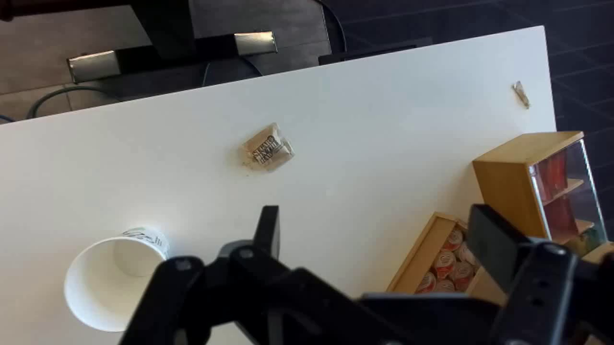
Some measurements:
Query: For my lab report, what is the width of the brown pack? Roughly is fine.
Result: about 6 cm
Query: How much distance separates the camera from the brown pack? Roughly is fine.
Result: about 45 cm
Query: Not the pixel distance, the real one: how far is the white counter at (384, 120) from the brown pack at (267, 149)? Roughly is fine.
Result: about 17 cm
